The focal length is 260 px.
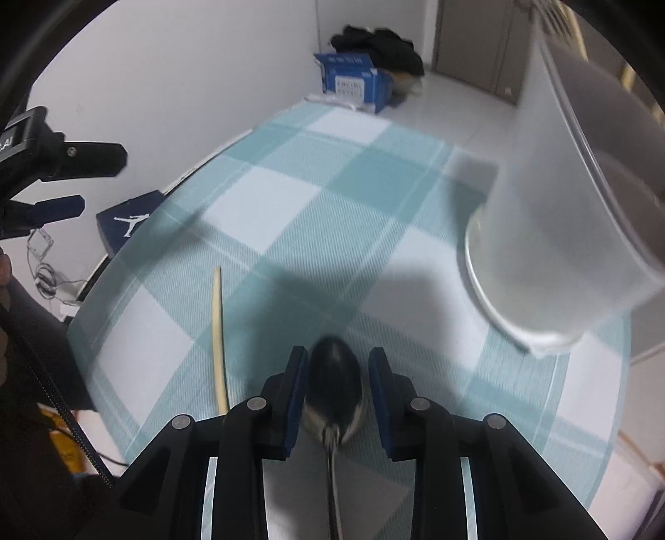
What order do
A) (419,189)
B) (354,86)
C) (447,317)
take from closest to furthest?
(447,317) → (419,189) → (354,86)

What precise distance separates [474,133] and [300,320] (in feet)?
4.580

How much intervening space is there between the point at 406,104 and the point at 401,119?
0.248 m

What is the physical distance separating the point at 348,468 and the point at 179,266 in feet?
0.551

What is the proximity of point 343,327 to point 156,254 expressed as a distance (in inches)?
6.15

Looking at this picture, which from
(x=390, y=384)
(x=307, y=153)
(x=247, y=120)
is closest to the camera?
(x=390, y=384)

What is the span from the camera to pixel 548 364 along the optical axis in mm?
120

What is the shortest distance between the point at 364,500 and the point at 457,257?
0.155 m

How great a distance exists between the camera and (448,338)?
13.4 centimetres

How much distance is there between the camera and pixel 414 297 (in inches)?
5.72

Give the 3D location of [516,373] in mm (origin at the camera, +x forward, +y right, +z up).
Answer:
(121, 106, -51)

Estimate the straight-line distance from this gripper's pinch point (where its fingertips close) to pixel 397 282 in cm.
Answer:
5.6

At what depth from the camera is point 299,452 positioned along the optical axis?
4.28 inches

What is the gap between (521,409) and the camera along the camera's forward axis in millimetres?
111

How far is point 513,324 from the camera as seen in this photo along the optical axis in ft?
0.384

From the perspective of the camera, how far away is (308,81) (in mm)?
906

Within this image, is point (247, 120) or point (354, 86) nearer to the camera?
point (247, 120)

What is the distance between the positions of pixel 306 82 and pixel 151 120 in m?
0.730

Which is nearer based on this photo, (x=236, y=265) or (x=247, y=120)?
(x=236, y=265)

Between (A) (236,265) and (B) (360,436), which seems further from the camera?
(A) (236,265)

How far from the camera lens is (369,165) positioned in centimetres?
19.9

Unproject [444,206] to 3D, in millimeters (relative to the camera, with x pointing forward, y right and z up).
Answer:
(177, 79, 63)

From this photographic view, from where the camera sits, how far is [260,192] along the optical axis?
188 millimetres

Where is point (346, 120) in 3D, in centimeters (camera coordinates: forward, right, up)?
(23.8, 0.7, 18.4)

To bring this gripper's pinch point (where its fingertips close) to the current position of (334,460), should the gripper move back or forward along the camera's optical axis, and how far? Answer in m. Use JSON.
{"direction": "back", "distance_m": 0.022}

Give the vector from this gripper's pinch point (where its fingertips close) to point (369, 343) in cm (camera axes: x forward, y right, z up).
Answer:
(0.5, 1.5, 0.7)

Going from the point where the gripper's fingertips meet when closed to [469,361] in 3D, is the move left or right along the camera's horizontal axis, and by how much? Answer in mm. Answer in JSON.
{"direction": "right", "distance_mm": 71}
